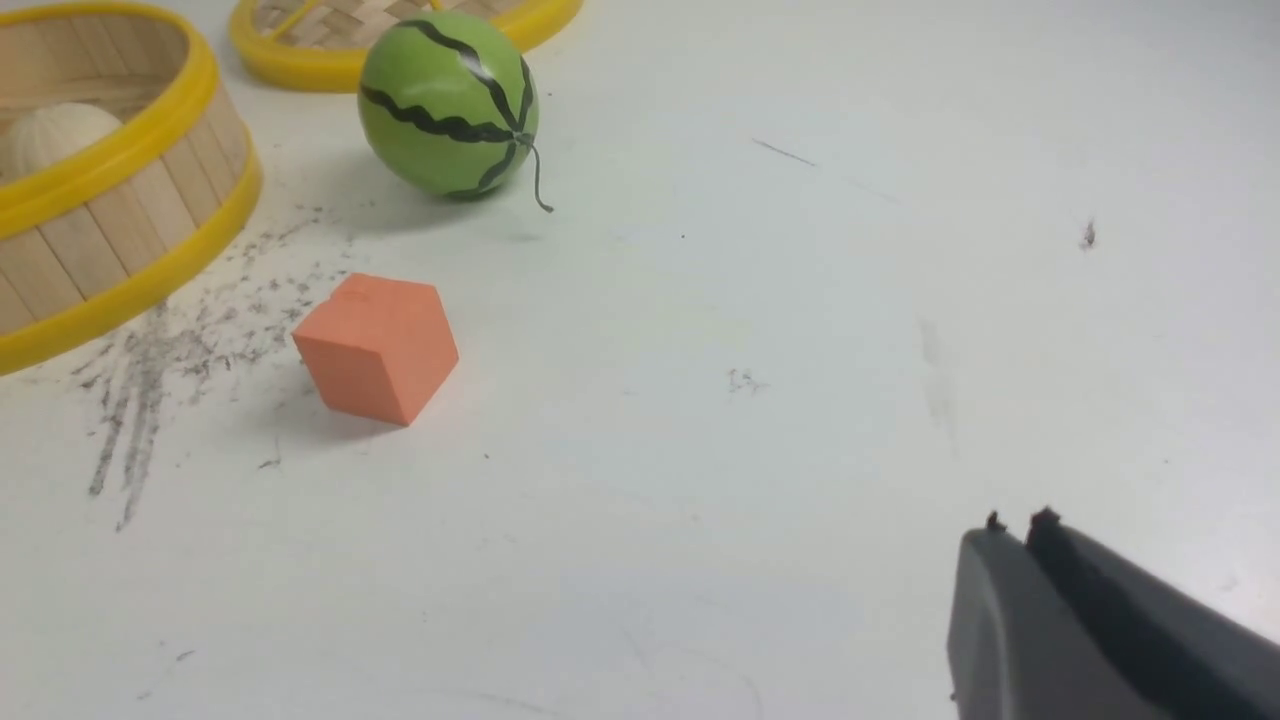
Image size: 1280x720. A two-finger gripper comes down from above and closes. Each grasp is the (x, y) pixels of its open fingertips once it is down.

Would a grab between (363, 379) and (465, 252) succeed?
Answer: No

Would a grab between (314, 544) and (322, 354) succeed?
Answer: No

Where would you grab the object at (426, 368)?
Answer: [[335, 447], [447, 301]]

